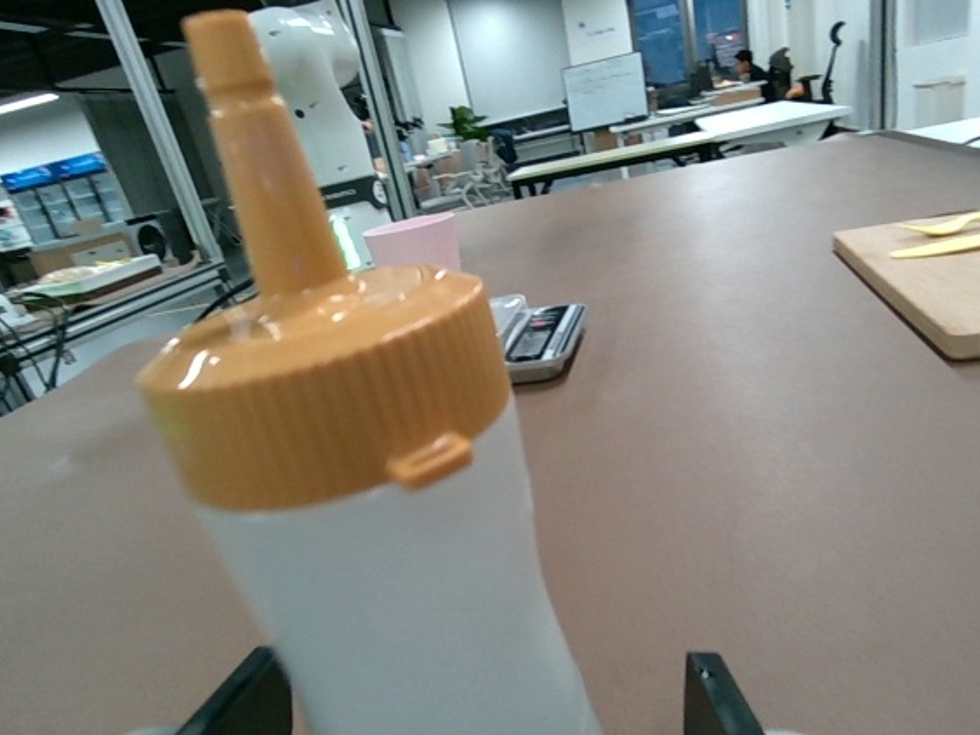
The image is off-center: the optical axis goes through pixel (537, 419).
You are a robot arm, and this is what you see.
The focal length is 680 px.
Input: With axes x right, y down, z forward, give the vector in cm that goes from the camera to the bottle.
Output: (-2.4, 0.0, 7.8)
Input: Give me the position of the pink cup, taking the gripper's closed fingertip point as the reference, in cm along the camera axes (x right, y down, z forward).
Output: (-8.0, -19.9, 35.2)
